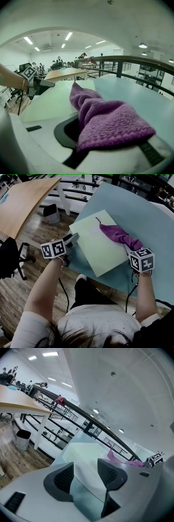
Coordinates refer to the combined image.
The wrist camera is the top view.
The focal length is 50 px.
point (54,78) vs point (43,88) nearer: point (43,88)
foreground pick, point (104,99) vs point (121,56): point (104,99)
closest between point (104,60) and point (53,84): point (53,84)
